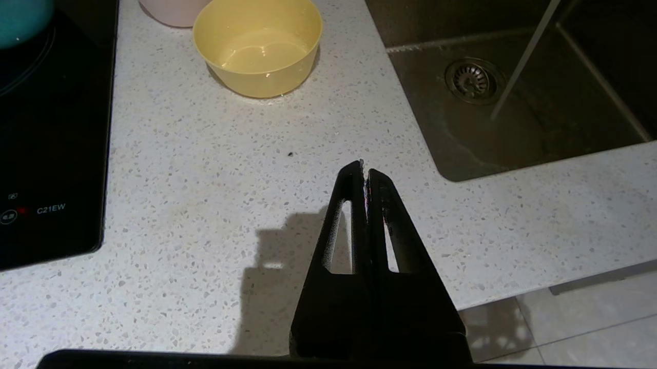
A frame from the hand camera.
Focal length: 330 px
Would a 20 cm slot accommodate the drain at (473,77) widthwise? Write 1 for yes and 0 for no.
1
Depth estimate for the stove, please. Round it. Reply in plain English.
Estimated at 33 cm.
What's the distance to the yellow bowl from the camera position? Round it. Reply in plain English.
The yellow bowl sits about 35 cm away.
what is distance of the drain at (473,77) to the camera
Round it. Reply in plain English.
Estimated at 62 cm.
